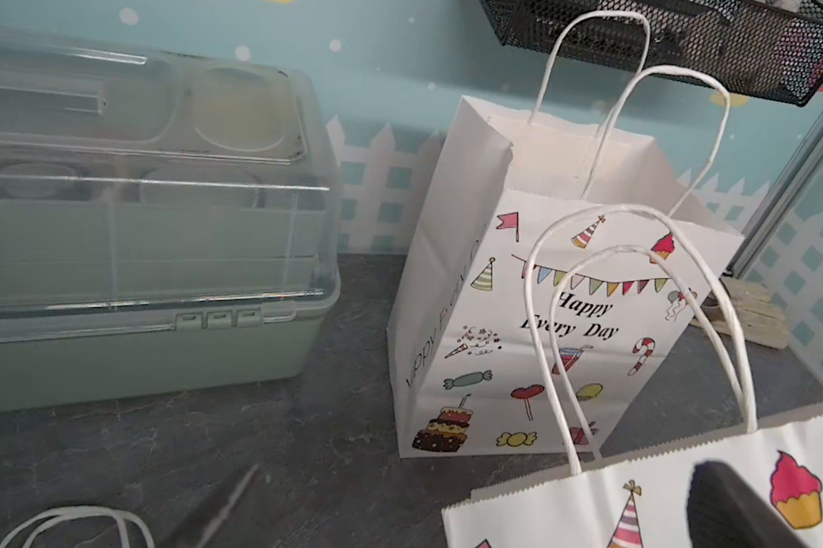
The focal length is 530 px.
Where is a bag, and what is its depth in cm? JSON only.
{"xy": [460, 335], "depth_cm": 40.3}
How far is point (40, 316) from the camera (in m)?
0.349
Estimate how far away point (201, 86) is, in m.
0.428
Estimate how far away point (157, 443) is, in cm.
41.6
